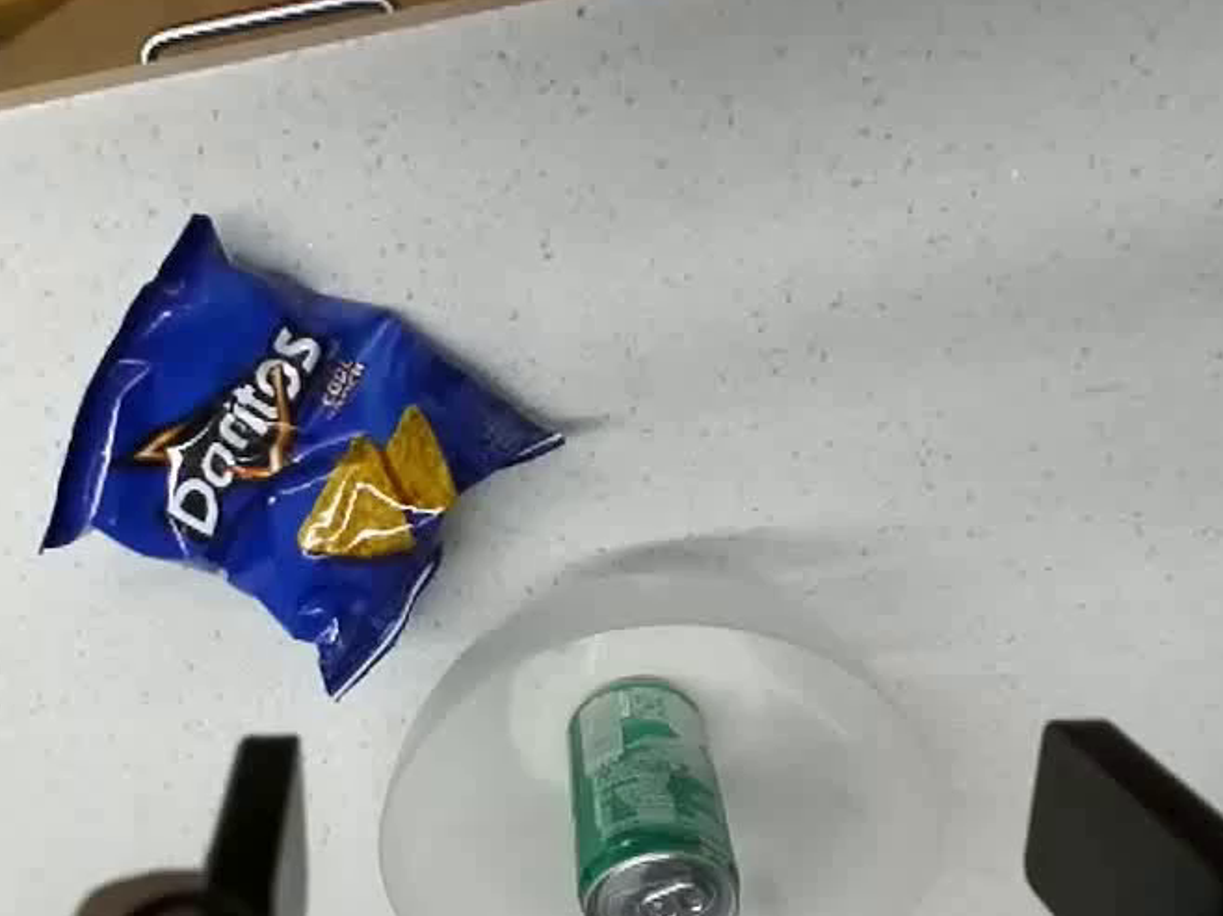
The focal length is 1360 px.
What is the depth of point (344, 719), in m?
0.569
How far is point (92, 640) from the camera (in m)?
0.550
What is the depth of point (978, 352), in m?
0.468
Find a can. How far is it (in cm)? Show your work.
Position in the image: (653, 785)
Opposite edges: (572, 824), (725, 815)
Span in pixels = √((725 - 572)² + (824 - 815)²) = 153 px
Real span ≈ 5.4 cm
Distance from the camera = focal length × real span / span in pixels = 1360 × 5.4 / 153 = 48.0 cm
